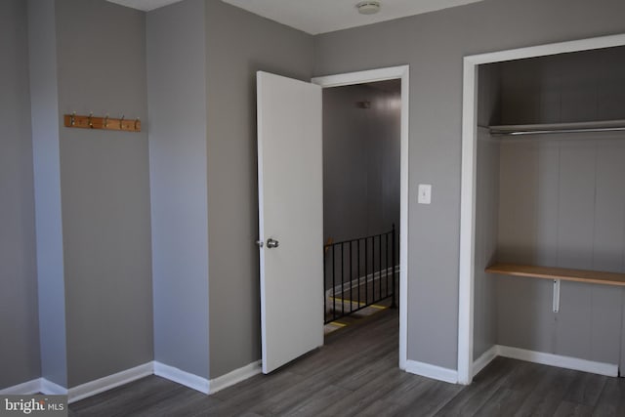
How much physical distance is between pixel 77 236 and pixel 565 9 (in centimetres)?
305

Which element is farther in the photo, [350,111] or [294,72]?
[350,111]

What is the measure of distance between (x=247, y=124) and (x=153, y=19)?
88 centimetres

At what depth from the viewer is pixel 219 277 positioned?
326 centimetres

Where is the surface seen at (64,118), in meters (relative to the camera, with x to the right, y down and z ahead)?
(-1.39, -0.50, 2.98)

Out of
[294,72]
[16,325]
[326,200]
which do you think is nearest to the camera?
[16,325]

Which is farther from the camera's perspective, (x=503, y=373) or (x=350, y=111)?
(x=350, y=111)

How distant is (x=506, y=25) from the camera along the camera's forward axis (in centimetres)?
312

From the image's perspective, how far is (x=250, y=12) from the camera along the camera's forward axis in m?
3.38

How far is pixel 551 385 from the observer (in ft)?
11.0

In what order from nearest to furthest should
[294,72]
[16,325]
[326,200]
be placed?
[16,325], [294,72], [326,200]

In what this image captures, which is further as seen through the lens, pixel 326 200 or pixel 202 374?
pixel 326 200

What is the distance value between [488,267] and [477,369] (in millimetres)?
692

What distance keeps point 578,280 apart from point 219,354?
2277mm

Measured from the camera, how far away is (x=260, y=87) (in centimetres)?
331

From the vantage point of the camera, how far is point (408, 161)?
3498mm

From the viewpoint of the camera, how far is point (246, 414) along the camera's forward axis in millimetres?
2955

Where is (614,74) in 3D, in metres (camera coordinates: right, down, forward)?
(1.98, -0.87, 3.47)

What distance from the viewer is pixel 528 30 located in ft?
10.0

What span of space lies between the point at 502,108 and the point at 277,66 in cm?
165

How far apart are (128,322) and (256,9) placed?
214 centimetres

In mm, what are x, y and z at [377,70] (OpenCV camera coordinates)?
(442, -938, 3613)

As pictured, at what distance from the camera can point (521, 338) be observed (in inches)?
150
